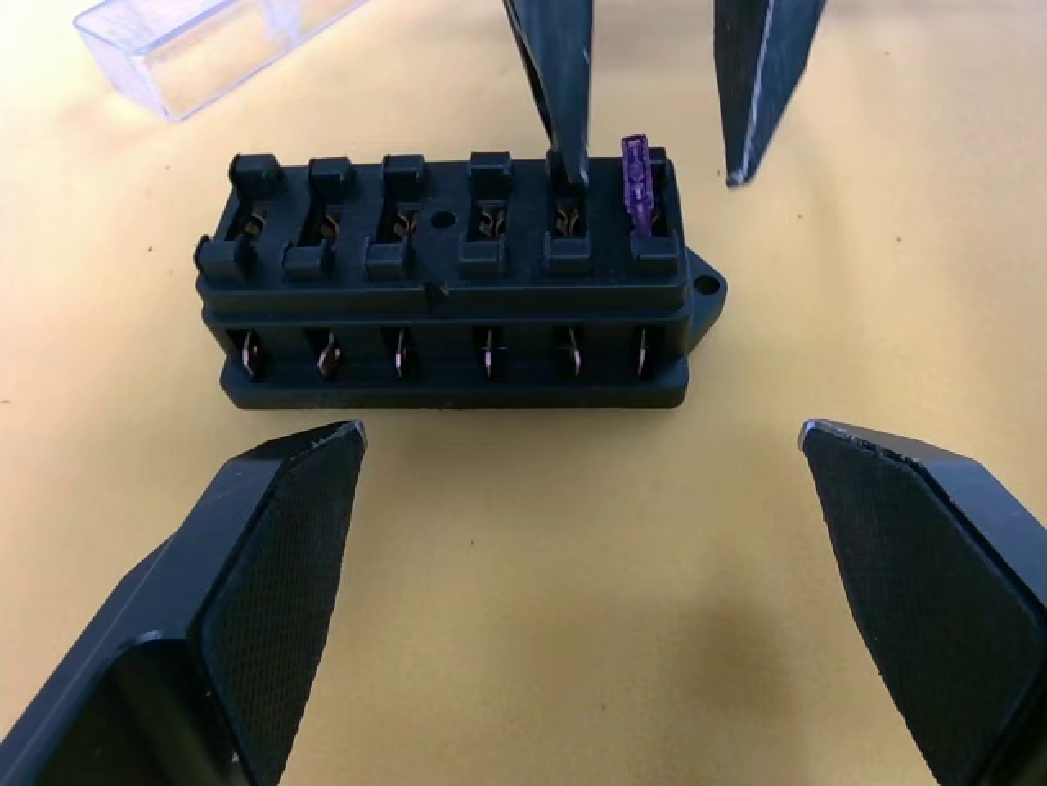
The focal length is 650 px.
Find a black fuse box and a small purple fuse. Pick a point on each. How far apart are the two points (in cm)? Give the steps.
Black fuse box: pixel (404, 279), depth ≈ 11.4 cm
Small purple fuse: pixel (638, 176), depth ≈ 11.2 cm
Difference in the image plane ≈ 4.5 cm
Depth difference = 11.4 - 11.2 = 0.2 cm
Distance = √(difference in the image plane² + depth difference²) = √(4.5² + 0.2²) = 4.5 cm
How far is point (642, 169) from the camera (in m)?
0.112
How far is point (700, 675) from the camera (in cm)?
10.1
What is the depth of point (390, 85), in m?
0.194
